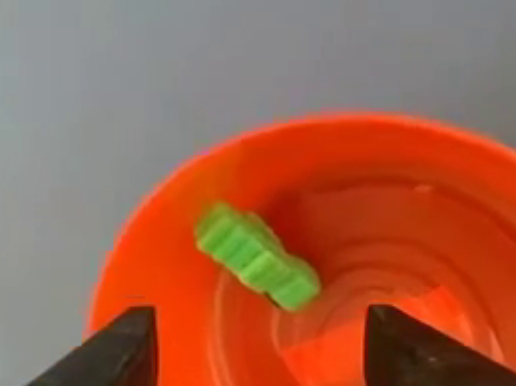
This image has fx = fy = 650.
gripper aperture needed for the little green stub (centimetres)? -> 1.2 centimetres
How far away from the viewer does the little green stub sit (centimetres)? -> 14.6 centimetres
